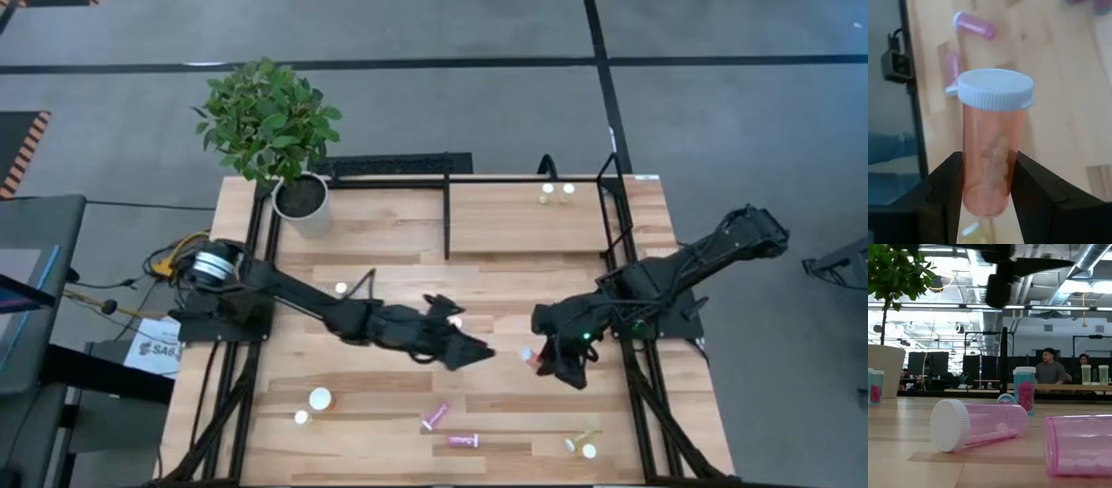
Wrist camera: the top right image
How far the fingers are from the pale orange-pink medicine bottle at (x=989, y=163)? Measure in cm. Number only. 2.4
